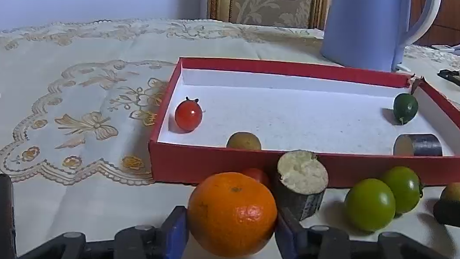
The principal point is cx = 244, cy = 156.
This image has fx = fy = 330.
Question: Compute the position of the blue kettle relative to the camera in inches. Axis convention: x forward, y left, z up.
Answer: (18.7, -8.6, 6.9)

